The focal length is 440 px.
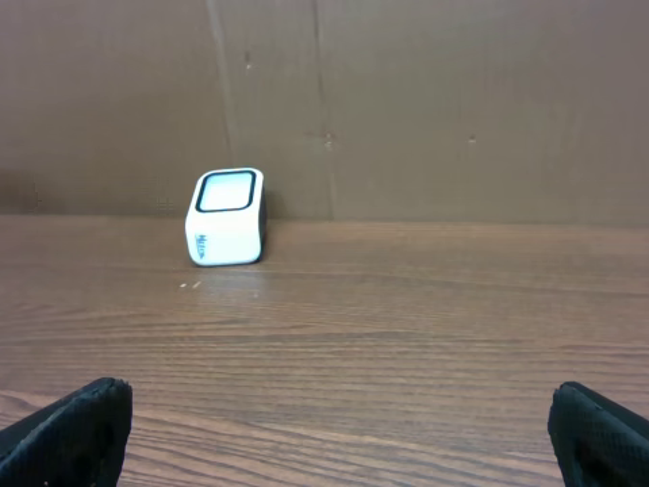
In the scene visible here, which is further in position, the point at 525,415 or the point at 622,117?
the point at 622,117

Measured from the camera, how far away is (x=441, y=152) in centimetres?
57.4

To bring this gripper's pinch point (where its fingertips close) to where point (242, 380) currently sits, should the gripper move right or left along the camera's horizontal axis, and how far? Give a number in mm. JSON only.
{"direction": "left", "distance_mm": 71}

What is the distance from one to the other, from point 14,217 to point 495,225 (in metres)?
0.80

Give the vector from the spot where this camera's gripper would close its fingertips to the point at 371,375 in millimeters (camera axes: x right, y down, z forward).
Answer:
(35, 72, 260)

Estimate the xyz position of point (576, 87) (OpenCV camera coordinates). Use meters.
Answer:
(0.297, -0.184, 0.499)

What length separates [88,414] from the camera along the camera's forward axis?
0.08m

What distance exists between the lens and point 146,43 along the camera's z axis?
615mm

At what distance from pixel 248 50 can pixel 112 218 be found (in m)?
0.37

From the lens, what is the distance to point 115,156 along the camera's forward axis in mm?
714

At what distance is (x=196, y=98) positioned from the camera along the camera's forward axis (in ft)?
2.07

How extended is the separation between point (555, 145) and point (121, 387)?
57.1 centimetres

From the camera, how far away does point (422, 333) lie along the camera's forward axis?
1.302 feet

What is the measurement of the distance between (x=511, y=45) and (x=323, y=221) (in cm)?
33.3

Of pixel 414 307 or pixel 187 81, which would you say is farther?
pixel 187 81

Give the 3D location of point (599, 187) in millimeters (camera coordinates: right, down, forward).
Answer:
(352, -72, 542)

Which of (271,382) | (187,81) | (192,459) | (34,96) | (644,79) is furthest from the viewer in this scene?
(34,96)

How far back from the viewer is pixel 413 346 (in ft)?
1.26

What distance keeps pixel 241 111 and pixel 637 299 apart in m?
0.53

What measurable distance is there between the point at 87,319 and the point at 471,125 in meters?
0.50

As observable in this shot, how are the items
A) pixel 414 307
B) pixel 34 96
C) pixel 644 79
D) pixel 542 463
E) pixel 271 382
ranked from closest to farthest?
1. pixel 542 463
2. pixel 271 382
3. pixel 414 307
4. pixel 644 79
5. pixel 34 96

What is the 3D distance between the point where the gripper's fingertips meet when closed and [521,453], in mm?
243

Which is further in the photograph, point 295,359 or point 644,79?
point 644,79

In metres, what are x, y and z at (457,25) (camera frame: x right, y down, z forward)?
(0.156, -0.256, 0.504)

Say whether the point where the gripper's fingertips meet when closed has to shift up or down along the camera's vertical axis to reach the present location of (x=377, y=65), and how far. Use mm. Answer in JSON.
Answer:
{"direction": "up", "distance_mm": 258}

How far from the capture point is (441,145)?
0.57 m

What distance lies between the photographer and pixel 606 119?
19.92 inches
